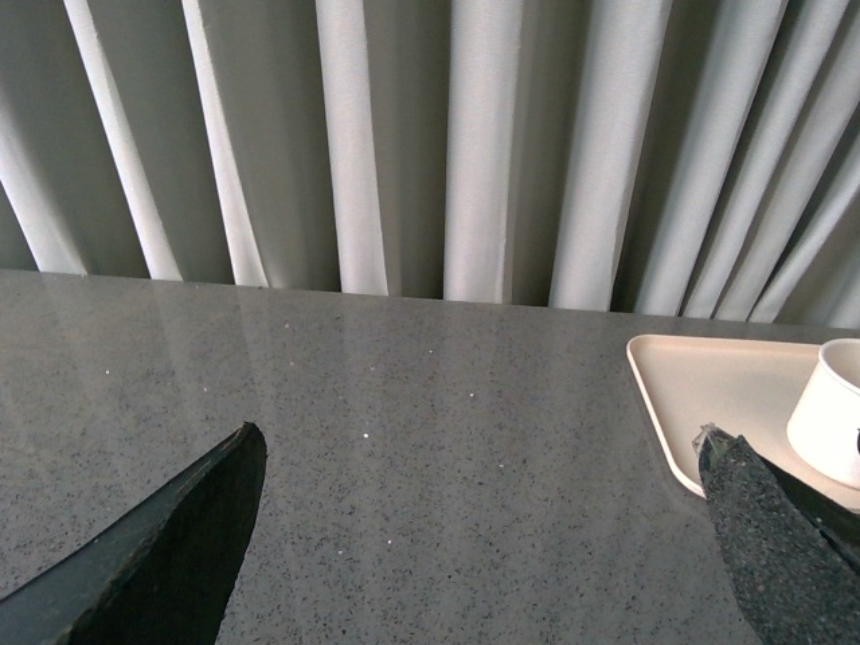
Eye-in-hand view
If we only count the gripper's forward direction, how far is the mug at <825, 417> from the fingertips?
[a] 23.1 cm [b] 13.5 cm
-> a
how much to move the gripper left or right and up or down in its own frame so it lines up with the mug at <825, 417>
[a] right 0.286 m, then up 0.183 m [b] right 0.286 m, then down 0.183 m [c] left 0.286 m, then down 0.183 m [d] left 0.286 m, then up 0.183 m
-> b
